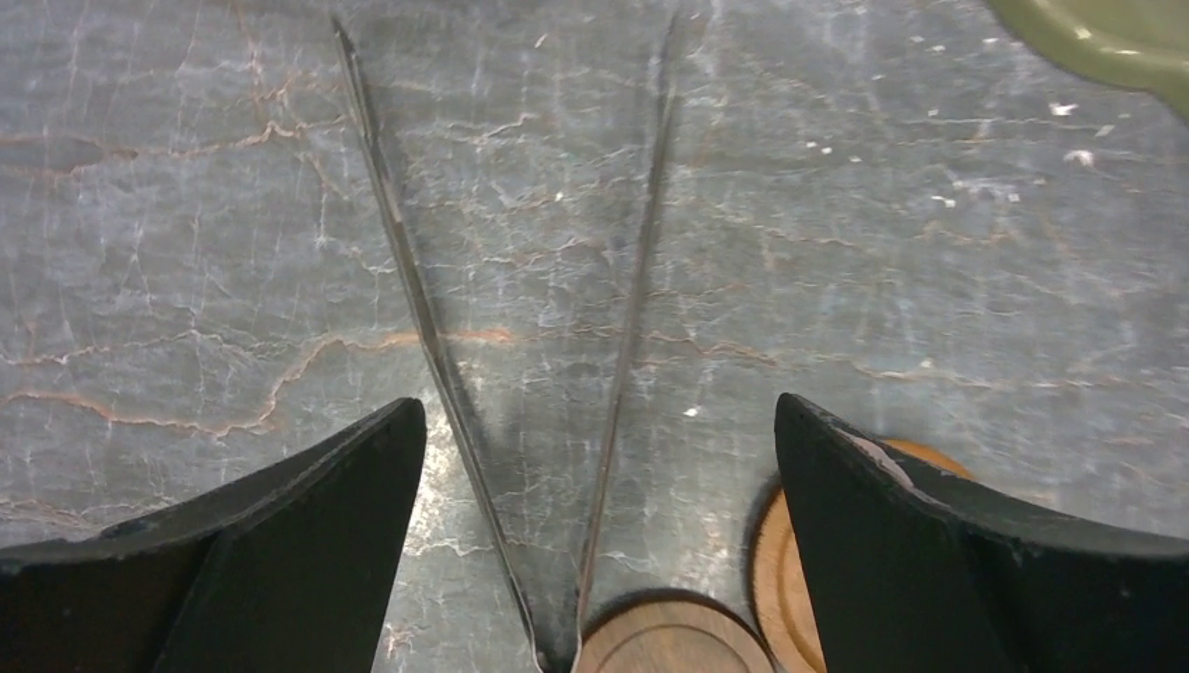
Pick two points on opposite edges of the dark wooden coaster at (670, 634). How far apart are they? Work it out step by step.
Actual size: about 6.3 cm
Edges: (590, 635), (752, 635)
Apparent size = 752 - 590 = 162 px
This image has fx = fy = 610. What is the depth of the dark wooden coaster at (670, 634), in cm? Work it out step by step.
Depth = focal length * actual size / apparent size = 610 * 6.3 / 162 = 23.7 cm
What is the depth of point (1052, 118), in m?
0.28
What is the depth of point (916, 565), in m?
0.08
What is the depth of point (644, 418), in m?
0.25
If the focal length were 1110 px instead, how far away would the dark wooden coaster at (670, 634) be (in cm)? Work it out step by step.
Depth = focal length * actual size / apparent size = 1110 * 6.3 / 162 = 43.2 cm
